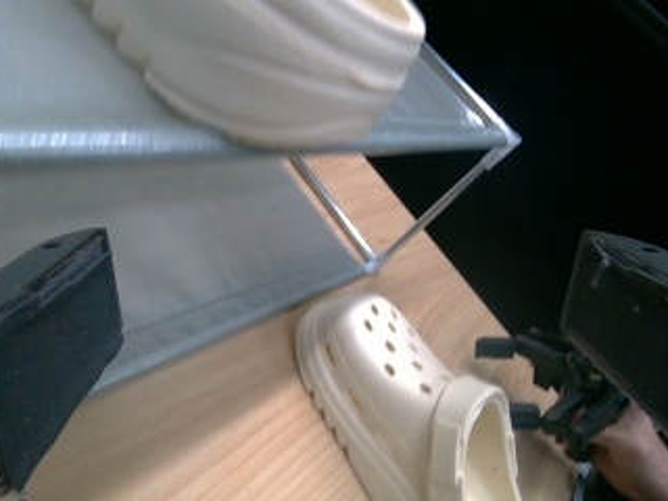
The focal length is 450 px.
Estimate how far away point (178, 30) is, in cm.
12.3
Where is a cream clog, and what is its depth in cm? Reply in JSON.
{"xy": [418, 420], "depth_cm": 30.2}
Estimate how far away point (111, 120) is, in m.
0.12
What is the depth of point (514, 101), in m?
0.88
